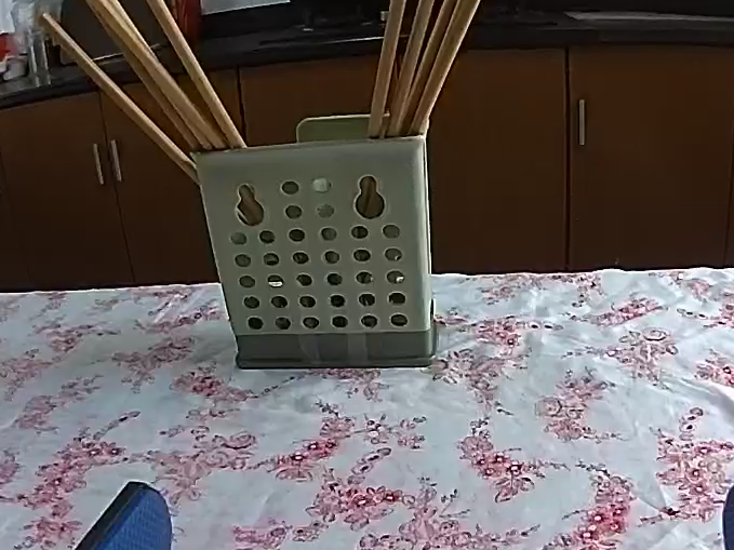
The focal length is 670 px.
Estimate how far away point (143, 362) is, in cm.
42.2
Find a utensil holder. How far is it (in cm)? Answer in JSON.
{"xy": [320, 227], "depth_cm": 37.1}
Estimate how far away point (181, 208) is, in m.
1.58
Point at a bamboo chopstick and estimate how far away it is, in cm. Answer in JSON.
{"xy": [200, 85], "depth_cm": 31.8}
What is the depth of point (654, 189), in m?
1.54
